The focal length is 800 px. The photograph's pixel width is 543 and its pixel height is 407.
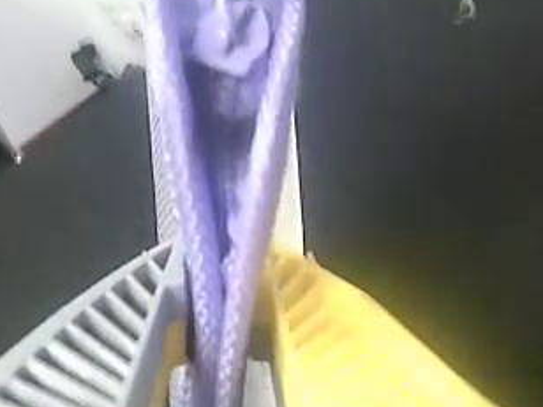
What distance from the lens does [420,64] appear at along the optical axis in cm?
45.9

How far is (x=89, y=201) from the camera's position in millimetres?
461

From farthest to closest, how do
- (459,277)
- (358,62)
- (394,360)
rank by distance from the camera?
(358,62), (459,277), (394,360)

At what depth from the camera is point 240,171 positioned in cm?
12.6

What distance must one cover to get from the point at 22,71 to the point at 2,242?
1526 mm

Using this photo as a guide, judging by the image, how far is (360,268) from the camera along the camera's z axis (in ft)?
1.17

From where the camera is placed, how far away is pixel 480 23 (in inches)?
18.42

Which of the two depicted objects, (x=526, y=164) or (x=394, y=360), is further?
(x=526, y=164)

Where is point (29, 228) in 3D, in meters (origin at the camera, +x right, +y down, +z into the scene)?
(-0.138, 0.014, 0.461)

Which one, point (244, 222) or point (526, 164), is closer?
point (244, 222)

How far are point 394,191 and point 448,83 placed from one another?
0.09 metres

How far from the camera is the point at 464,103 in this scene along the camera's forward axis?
419 mm

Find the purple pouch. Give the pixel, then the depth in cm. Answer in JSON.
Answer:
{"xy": [226, 37], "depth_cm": 12.4}

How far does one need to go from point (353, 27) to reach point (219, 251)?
419mm

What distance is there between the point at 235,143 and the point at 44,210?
14.33 inches

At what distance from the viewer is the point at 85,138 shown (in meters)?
0.51

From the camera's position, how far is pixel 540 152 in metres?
0.37

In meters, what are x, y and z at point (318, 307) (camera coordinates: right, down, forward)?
(0.006, 0.014, 0.112)
